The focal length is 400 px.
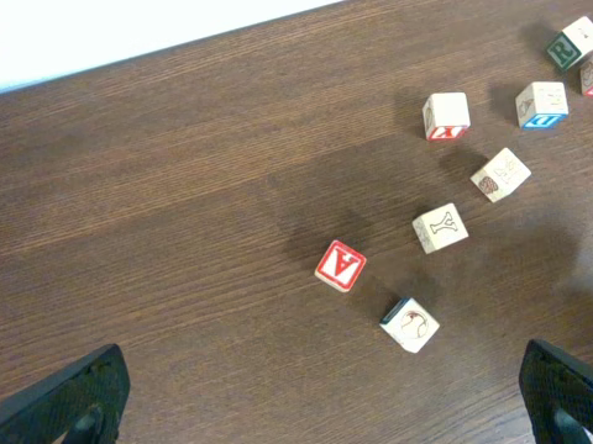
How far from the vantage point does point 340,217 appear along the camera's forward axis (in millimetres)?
348

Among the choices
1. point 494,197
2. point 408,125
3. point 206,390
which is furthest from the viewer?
point 408,125

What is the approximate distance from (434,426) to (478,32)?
371 millimetres

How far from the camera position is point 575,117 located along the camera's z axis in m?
0.367

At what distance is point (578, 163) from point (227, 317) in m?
0.349

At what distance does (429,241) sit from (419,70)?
0.174 metres

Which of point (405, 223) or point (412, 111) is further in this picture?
point (412, 111)

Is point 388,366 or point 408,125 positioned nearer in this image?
point 388,366

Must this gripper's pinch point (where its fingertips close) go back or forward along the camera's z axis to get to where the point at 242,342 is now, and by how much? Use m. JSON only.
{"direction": "forward", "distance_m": 0.232}

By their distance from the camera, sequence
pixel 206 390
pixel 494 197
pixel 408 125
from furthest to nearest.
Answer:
pixel 408 125
pixel 494 197
pixel 206 390

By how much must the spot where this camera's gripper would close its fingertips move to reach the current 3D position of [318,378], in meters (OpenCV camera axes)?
(0.011, 0.091, 0.224)

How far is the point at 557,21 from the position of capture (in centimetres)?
39.2

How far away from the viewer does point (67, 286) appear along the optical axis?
33.9cm

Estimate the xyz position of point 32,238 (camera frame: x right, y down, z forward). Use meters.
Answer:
(-0.219, 0.014, 0.349)

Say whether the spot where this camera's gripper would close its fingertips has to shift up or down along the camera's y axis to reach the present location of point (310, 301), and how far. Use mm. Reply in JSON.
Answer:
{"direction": "down", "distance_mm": 32}

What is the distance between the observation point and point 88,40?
35.7 cm

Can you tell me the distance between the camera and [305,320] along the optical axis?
1.082ft

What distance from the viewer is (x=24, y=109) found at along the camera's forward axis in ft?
1.231

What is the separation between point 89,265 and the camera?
0.343m

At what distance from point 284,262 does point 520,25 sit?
339mm

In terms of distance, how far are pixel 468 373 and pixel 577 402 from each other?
0.278 metres

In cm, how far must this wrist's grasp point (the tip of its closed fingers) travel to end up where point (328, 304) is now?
24.1

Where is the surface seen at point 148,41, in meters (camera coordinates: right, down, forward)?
(-0.134, -0.166, 0.377)

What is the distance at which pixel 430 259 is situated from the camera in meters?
0.339

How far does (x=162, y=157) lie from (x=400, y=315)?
24.4 centimetres

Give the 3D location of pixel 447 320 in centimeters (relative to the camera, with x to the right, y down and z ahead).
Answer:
(12.7, 8.2, 32.7)

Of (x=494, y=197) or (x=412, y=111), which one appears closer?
(x=494, y=197)
